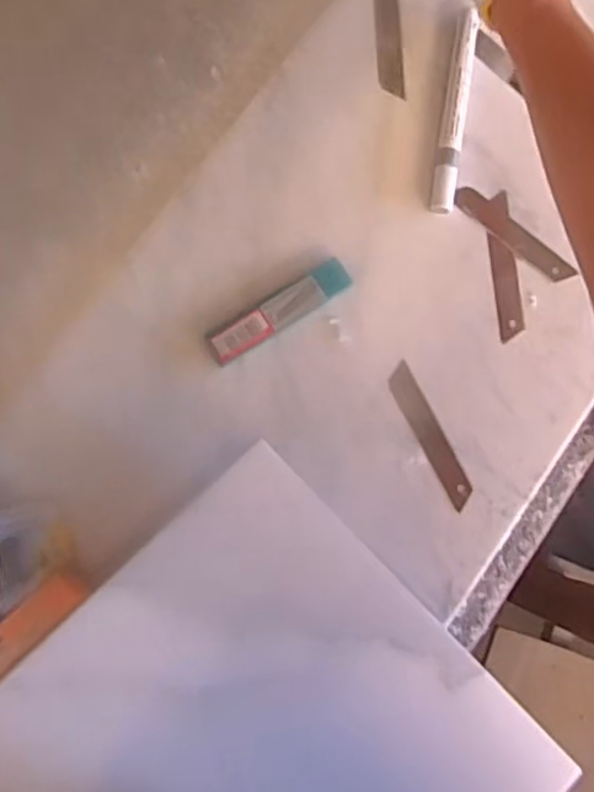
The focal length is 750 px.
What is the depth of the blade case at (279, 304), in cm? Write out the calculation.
Endpoints: (212, 354), (345, 269)
Physical span ~ 10.0 cm
Apparent span = sqrt((345 - 212)**2 + (354 - 269)**2) = 158 px
Distance = focal length * physical span / apparent span = 750 * 10.0 / 158 = 47.5 cm
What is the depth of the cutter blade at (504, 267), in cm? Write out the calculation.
Endpoints: (494, 196), (513, 338)
Physical span ~ 9.7 cm
Apparent span = sqrt((513 - 494)**2 + (338 - 196)**2) = 143 px
Distance = focal length * physical span / apparent span = 750 * 9.7 / 143 = 50.9 cm
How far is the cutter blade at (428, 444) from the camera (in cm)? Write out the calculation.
Endpoints: (394, 369), (467, 503)
Physical span ~ 9.9 cm
Apparent span = sqrt((467 - 394)**2 + (503 - 369)**2) = 153 px
Distance = focal length * physical span / apparent span = 750 * 9.9 / 153 = 48.5 cm
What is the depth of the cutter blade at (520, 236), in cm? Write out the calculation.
Endpoints: (466, 186), (570, 278)
Physical span ~ 9.4 cm
Apparent span = sqrt((570 - 466)**2 + (278 - 186)**2) = 139 px
Distance = focal length * physical span / apparent span = 750 * 9.4 / 139 = 50.7 cm
